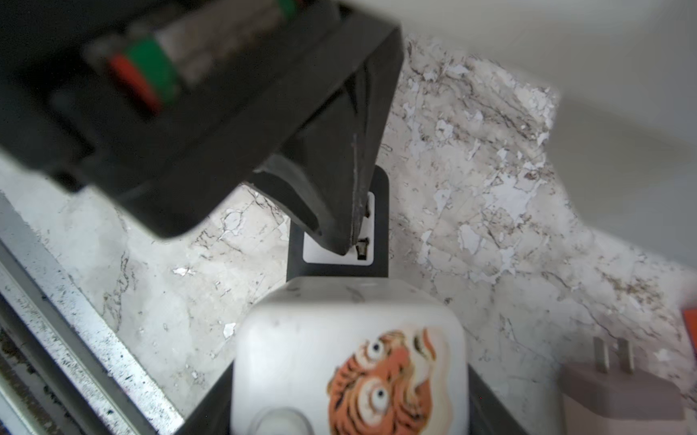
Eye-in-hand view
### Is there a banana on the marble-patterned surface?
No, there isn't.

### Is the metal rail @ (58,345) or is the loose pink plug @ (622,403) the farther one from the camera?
The metal rail

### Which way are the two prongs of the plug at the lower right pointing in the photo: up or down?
The prongs are pointing up.

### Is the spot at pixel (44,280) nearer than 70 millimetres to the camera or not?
No

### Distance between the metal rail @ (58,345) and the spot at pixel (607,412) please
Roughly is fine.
300 millimetres

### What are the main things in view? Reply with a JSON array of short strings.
["black gripper parts", "white rounded block with an orange cartoon picture", "two-pronged plug", "metal rail", "marble-patterned surface"]

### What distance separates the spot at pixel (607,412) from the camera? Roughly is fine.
135 millimetres

